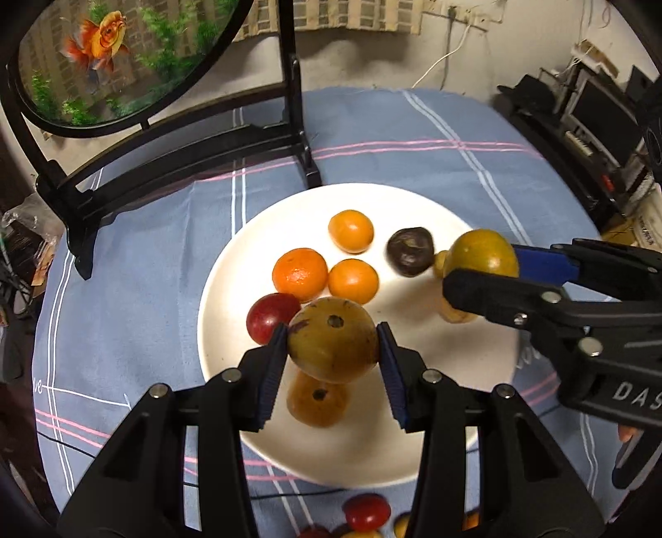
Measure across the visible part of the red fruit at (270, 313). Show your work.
Actual size ≈ 4.1 cm
Opposite edges: (248, 334), (292, 294)
Size in pixels = √((292 − 248)² + (334 − 294)²) = 59 px
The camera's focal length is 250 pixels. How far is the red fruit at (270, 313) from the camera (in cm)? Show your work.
Distance from the camera = focal length × actual size ÷ size in pixels = 250 × 4.1 ÷ 59 = 17.4 cm
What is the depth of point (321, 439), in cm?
14.7
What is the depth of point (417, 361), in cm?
8.6
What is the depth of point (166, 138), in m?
0.345
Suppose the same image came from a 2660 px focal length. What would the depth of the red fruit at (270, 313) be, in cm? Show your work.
Distance from the camera = focal length × actual size ÷ size in pixels = 2660 × 4.1 ÷ 59 = 184.8 cm
